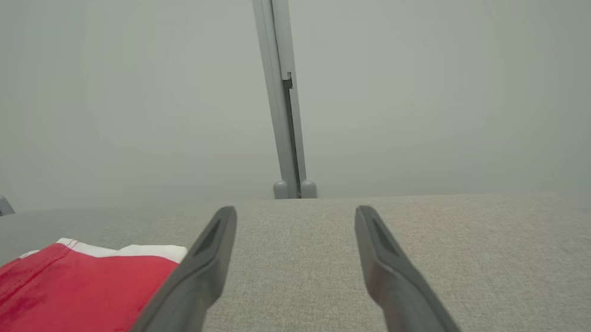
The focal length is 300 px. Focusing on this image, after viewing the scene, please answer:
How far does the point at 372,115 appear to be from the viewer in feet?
2.191

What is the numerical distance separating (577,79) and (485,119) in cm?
17.4

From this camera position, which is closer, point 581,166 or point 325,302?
point 325,302

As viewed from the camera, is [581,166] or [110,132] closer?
[581,166]

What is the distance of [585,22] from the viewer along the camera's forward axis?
537mm

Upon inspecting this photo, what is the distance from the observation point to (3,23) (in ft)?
2.279

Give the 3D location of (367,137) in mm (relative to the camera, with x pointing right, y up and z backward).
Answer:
(166, 65, -691)

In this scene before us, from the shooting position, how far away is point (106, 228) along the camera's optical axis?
0.411 metres

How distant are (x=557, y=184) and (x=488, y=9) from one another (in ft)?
1.387

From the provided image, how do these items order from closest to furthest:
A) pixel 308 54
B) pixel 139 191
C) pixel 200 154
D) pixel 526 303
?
pixel 526 303 < pixel 308 54 < pixel 200 154 < pixel 139 191

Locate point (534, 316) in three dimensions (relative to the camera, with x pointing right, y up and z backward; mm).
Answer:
(185, -117, -216)

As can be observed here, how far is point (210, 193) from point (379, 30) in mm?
576

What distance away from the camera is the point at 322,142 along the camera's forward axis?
2.344ft

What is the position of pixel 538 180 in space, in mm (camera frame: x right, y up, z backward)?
(555, -32, -669)

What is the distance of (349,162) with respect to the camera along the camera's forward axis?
2.377ft

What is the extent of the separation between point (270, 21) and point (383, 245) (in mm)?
639

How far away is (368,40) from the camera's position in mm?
610

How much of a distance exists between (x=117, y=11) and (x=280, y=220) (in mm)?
619

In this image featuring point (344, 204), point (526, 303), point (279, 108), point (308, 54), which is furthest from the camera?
point (279, 108)

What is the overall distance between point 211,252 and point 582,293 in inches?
12.32

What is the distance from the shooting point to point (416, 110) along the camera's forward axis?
650 millimetres

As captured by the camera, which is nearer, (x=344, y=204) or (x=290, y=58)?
(x=344, y=204)

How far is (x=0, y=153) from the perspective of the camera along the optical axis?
0.865m
